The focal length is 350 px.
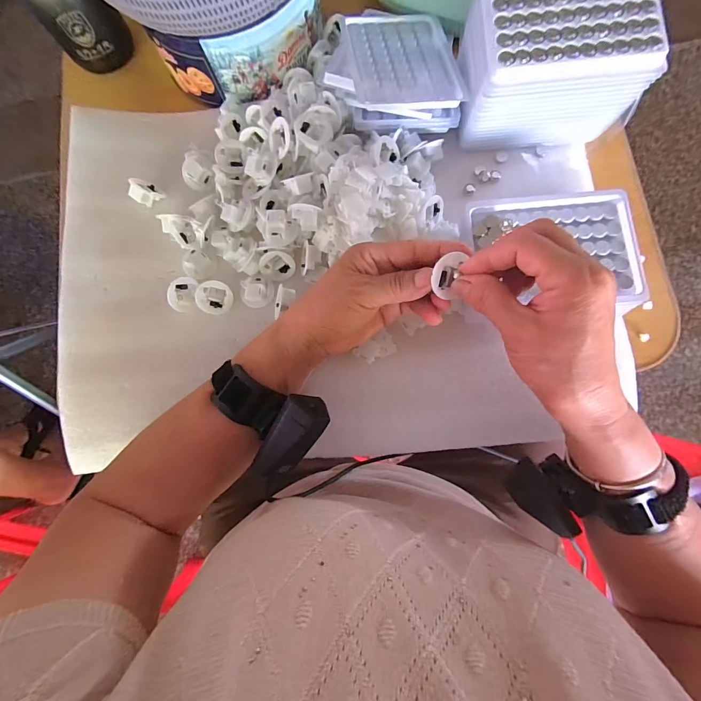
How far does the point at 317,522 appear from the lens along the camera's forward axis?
216 mm

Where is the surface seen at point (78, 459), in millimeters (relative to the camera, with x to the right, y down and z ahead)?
(-257, 103, 330)

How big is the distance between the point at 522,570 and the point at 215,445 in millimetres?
231

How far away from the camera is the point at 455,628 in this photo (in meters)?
0.185

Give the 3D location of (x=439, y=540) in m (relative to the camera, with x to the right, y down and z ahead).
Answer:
(0.061, 0.131, 0.240)

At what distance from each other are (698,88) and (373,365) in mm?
1619

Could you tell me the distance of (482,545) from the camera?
9.26 inches

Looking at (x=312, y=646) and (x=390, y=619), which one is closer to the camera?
(x=312, y=646)

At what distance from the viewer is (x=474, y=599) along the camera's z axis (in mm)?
198

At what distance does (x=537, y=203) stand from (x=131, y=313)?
0.385m

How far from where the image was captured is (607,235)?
0.287m

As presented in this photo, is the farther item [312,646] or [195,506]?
[195,506]

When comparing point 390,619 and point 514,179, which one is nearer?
point 390,619

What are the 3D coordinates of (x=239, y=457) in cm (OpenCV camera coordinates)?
(-9.5, 9.0, 29.7)

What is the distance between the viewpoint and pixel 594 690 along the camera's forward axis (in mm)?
161

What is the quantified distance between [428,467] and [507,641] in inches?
11.64

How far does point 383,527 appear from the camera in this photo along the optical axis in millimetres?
233

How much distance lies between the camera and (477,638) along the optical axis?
18.2 cm

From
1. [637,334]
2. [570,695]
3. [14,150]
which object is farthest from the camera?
[14,150]

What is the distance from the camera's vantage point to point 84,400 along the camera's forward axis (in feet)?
1.076

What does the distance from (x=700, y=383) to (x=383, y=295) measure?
1.199 meters

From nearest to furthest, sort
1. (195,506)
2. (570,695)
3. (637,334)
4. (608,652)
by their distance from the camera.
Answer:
(570,695), (608,652), (195,506), (637,334)

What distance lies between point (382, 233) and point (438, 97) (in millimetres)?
121
